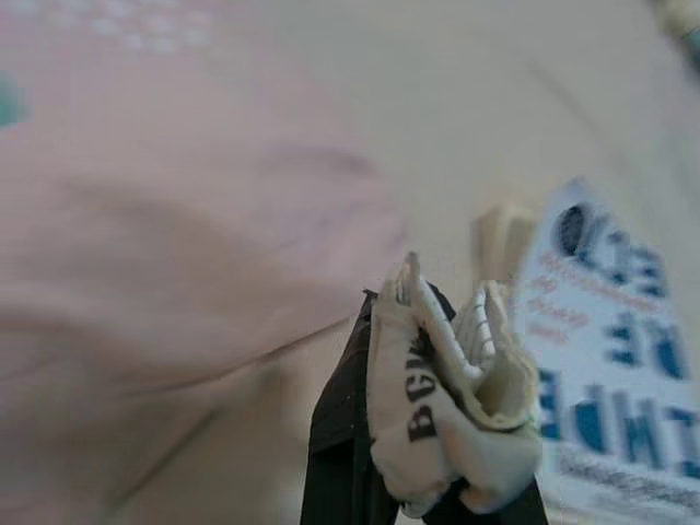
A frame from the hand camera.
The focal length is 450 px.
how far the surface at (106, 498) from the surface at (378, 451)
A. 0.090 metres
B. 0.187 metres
B
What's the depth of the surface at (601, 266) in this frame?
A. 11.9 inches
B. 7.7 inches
A
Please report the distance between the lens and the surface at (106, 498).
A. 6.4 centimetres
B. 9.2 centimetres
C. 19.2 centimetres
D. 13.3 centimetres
C
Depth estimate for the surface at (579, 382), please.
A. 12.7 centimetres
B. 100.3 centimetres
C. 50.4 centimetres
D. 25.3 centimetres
D
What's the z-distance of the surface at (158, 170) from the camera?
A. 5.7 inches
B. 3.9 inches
A
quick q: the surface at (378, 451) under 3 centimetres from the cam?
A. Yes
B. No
B
